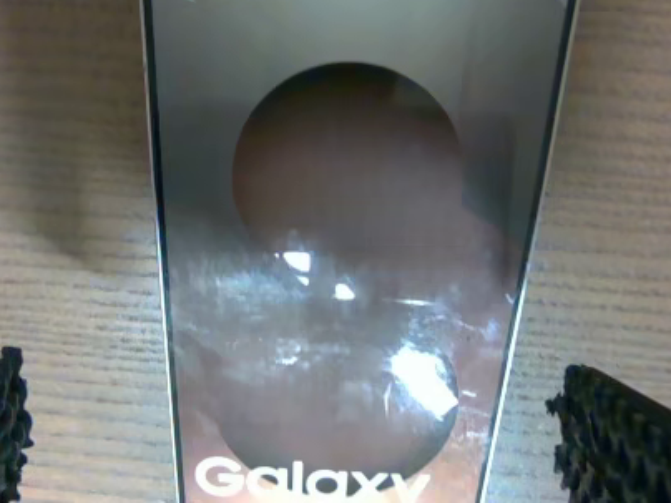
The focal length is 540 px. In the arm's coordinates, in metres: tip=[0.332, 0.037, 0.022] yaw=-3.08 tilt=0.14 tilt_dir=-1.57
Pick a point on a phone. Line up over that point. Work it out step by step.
Phone: at (359, 27)
Spot straight below the gripper: (301, 326)
Error right in the picture ~ 0.010 m
Error up in the picture ~ 0.062 m
Picture right, in the arm's axes = (cos(yaw), sin(yaw)) = (cos(-3.08), sin(-3.08)) = (-0.998, -0.062)
Picture up, in the arm's axes = (-sin(yaw), cos(yaw)) = (0.062, -0.998)
Move = error right * picture right + error up * picture up = 0.010 * (-0.998, -0.062) + 0.062 * (0.062, -0.998) = (-0.006, -0.062) m
Target = tip + move = (0.332, 0.037) + (-0.006, -0.062) = (0.326, -0.025) m
Distance to move = sqrt((-0.006)**2 + (-0.062)**2) = 0.062 m
Lined up before moving (within 0.02 m)? 0.062 >= 0.02, so no
